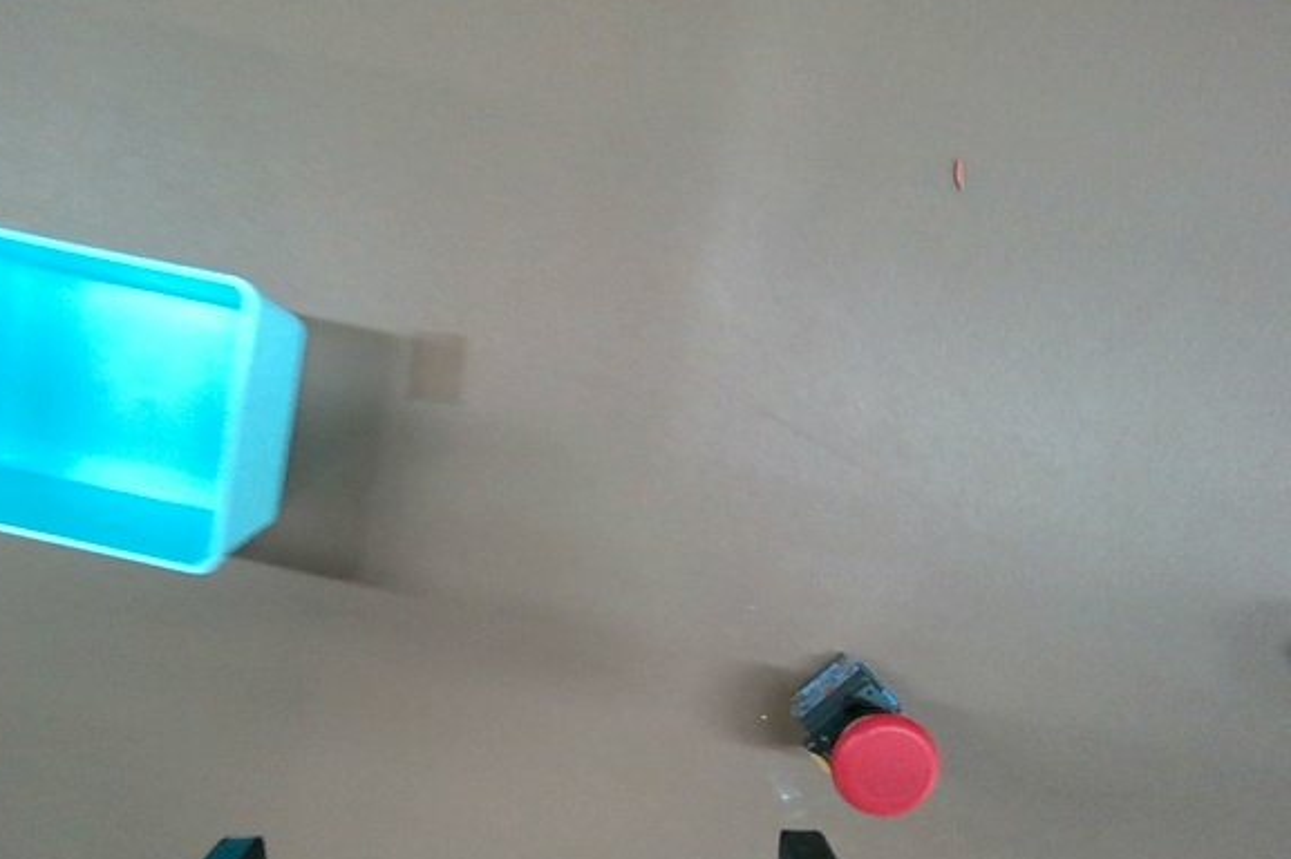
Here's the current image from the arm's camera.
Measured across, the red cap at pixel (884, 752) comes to 4 centimetres.
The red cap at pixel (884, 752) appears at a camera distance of 31 centimetres.
